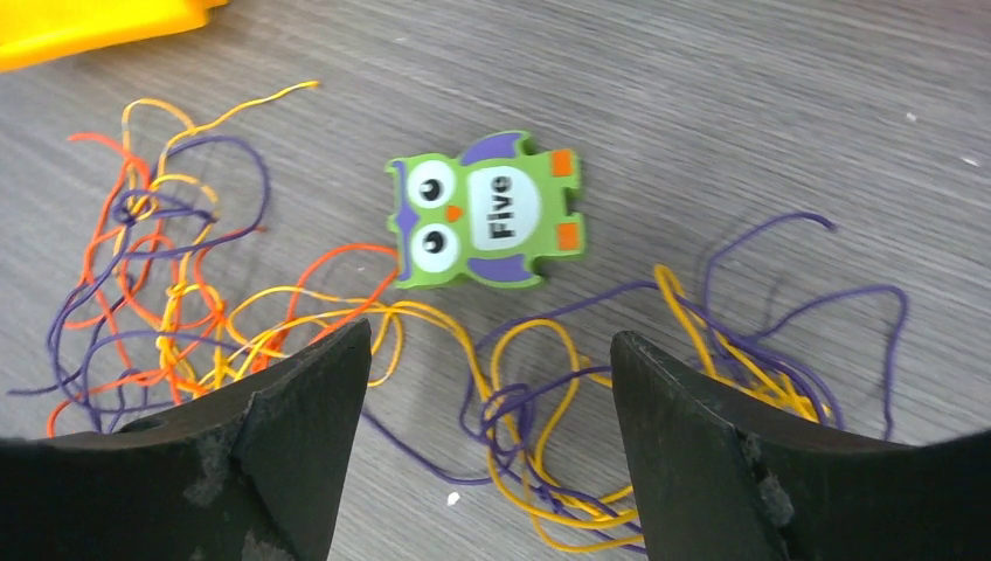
Along the image's vertical axis, the owl block @ (483, 221) is displaced from the yellow bin @ (53, 29) in this direction: down.
Best lateral move for the gripper to clear the yellow bin @ (53, 29): right.
Which way the yellow bin @ (53, 29) moves to reach the owl block @ (483, 221), left or right in the image: right.
